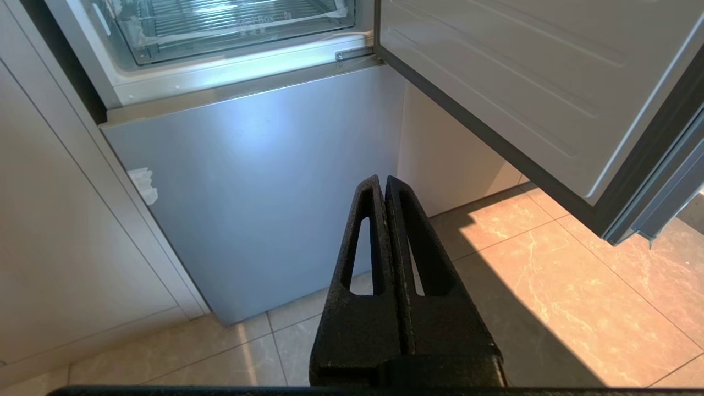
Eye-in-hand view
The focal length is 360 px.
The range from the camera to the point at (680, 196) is 14 inches.
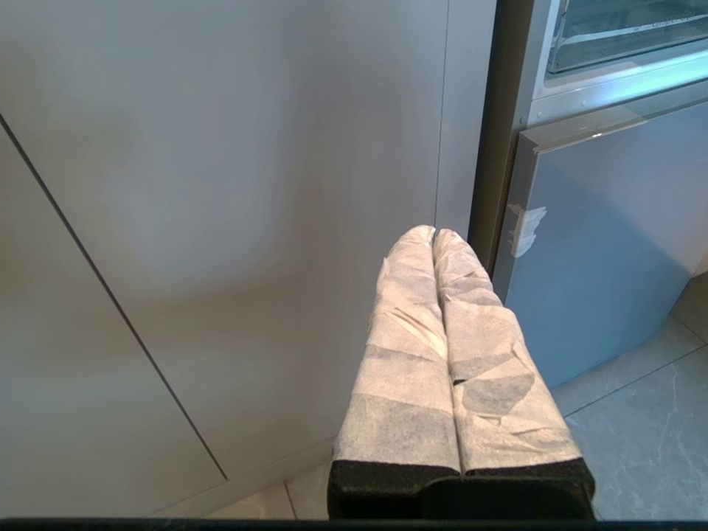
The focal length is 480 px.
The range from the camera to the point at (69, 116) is 19 inches.
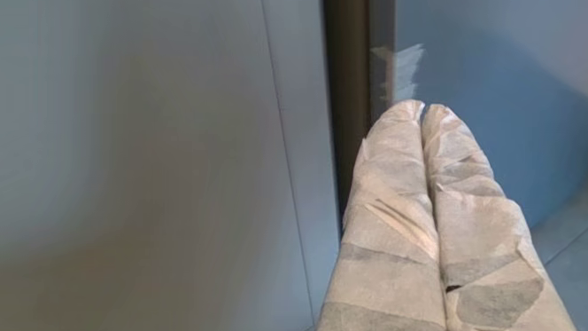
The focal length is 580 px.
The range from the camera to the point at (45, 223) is 24 inches.
